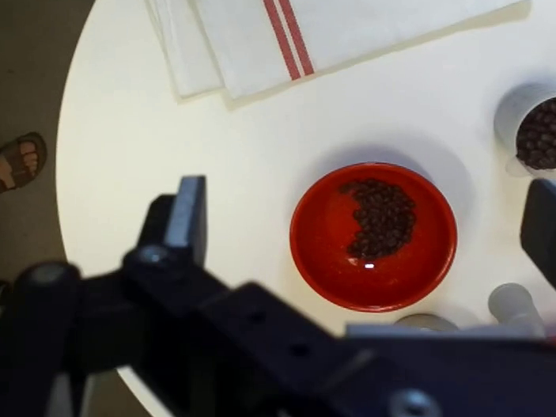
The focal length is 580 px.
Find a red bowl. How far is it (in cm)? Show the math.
Location: (377, 286)
Edges: (289, 237), (455, 237)
Size in the image = 455 - 289 = 166 px
Actual size ≈ 16.7 cm
Depth = focal length × actual size / size in the image = 580 × 16.7 / 166 = 58.3 cm
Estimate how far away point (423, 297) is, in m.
0.60
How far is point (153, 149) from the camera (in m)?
0.66
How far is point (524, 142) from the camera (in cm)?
53.3
